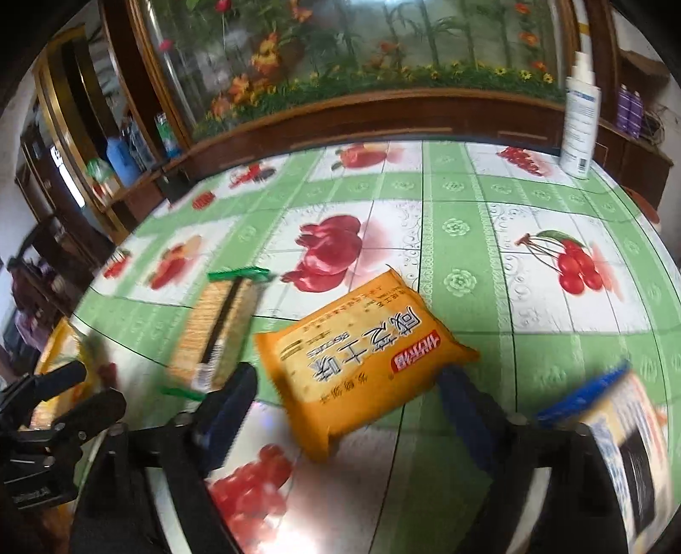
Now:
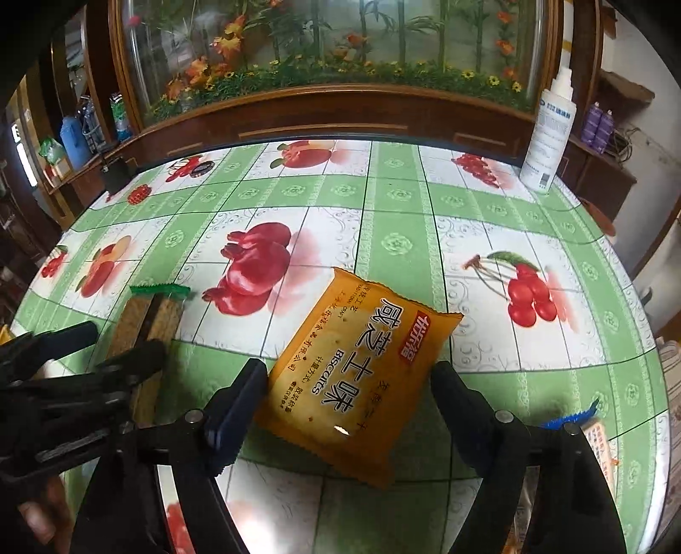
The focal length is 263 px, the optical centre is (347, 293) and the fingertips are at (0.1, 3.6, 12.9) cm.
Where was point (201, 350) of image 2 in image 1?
[282, 323]
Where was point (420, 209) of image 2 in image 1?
[473, 197]
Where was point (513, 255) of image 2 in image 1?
[559, 233]
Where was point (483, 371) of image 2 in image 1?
[541, 333]
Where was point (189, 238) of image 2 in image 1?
[262, 232]
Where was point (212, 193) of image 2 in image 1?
[279, 194]
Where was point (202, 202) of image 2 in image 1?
[271, 202]
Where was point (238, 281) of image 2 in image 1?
[315, 264]
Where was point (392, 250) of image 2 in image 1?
[452, 232]
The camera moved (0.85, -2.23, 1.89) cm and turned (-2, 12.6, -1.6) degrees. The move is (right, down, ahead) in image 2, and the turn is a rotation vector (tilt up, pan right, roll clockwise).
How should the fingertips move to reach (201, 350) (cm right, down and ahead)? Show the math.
Same point in image 1: (282, 323)
Lens distortion: too large to triangulate
Estimated depth ≈ 13.8 cm
Right of the camera ≈ -8.8 cm
Down from the camera ≈ 3.4 cm
From the fingertips = (right, down, depth) - fingertips = (-8.8, 3.4, 13.8) - (0.1, 3.6, 12.9) = (-8.9, -0.2, 0.9) cm
Would closing now pinch that exact spot? no
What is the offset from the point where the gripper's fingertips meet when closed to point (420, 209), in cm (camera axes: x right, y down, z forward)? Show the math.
Same point in image 1: (473, 197)
Lens distortion: too large to triangulate
Estimated depth ≈ 21.1 cm
Right of the camera ≈ 6.2 cm
Down from the camera ≈ -7.2 cm
From the fingertips = (right, down, depth) - fingertips = (6.2, -7.2, 21.1) - (0.1, 3.6, 12.9) = (6.1, -10.8, 8.2) cm
Would closing now pinch that exact spot? no
